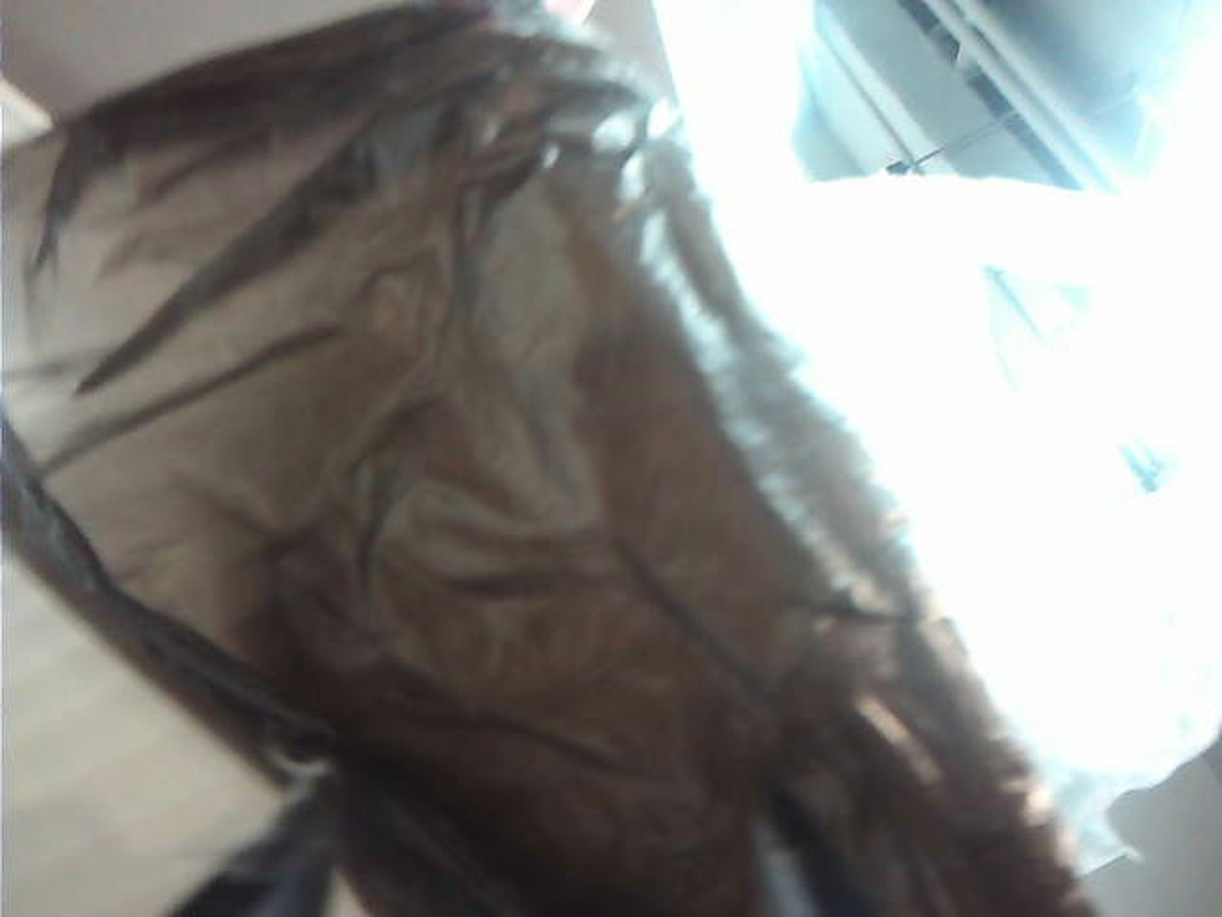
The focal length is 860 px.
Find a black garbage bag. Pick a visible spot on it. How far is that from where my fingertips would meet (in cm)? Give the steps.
Where the fingertips would meet: at (542, 808), depth ≈ 9.5 cm
Black garbage bag: at (413, 440), depth ≈ 11.3 cm
Forward = object depth - fingertip depth = 11.3 - 9.5 = 1.8 cm
Right of the fingertips ≈ -1.9 cm
Down from the fingertips ≈ -4.1 cm
Straight-line distance = √(forward² + right² + down²) = √(1.8² + (-1.9)² + (-4.1)²) = 4.9 cm
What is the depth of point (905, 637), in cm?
9.7
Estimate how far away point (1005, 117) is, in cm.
492.4
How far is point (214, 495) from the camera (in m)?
0.117
